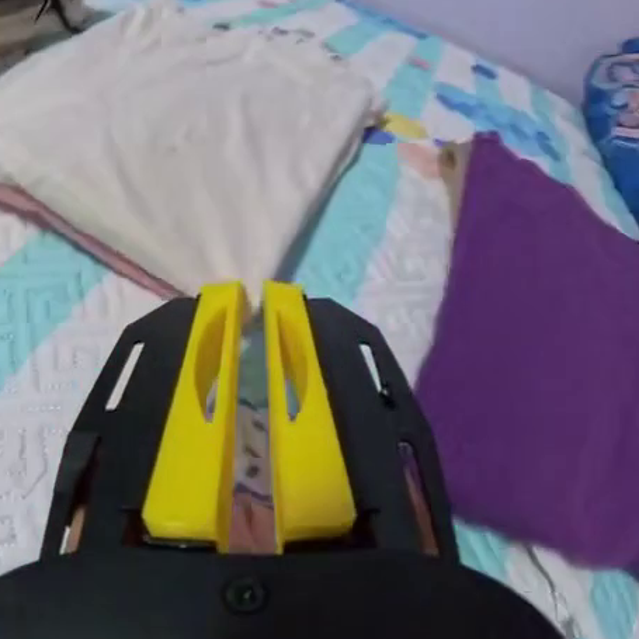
Query: How much distance separates the camera from the pants at pixel [167, 131] (centimeters)? Return JSON.
Result: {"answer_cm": 26.3}
Query: Of point [524, 580] and point [450, 94], which is a longer way from the camera? Return JSON.
Result: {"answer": "point [450, 94]"}
Query: Where along the depth axis is point [413, 13], counting from the camera (centimeters)? Return JSON.
Result: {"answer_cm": 86.6}
Query: Find the distance between point [246, 485] and the camera. [centimeters] Return JSON.
Result: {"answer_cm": 17.5}
Query: i need the depth for point [458, 384]
[centimeters] Return JSON.
Result: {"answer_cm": 20.0}
